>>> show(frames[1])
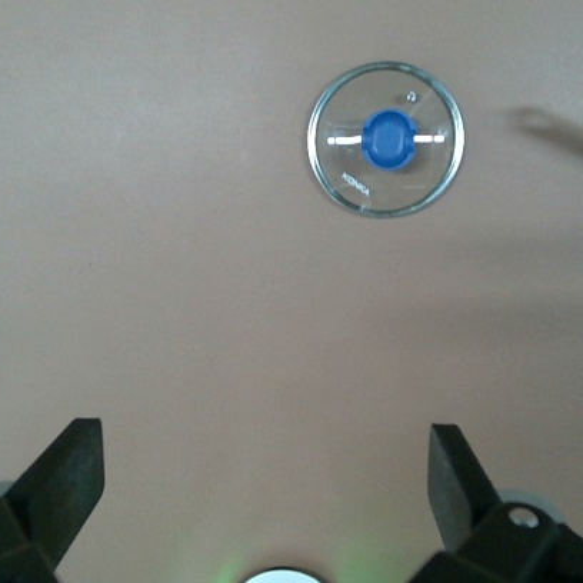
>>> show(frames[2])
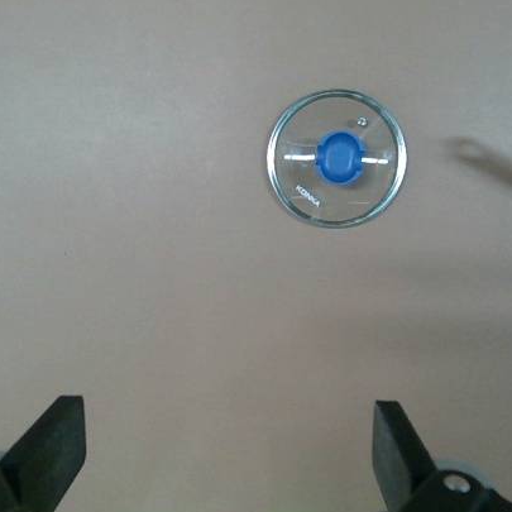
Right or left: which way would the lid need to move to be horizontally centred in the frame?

Left.

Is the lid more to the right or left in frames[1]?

Right.

